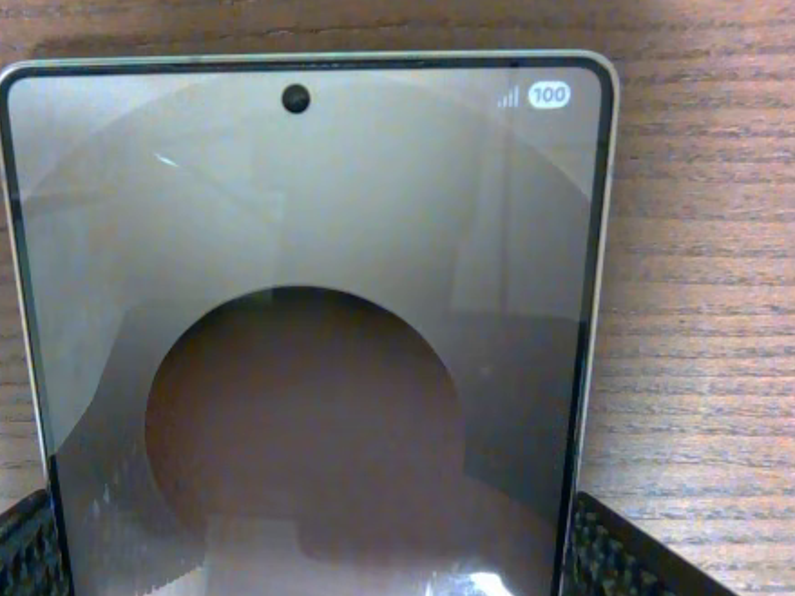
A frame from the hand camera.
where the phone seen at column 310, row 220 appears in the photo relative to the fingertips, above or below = above
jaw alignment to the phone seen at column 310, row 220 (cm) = 0.1 left; 5.0 up
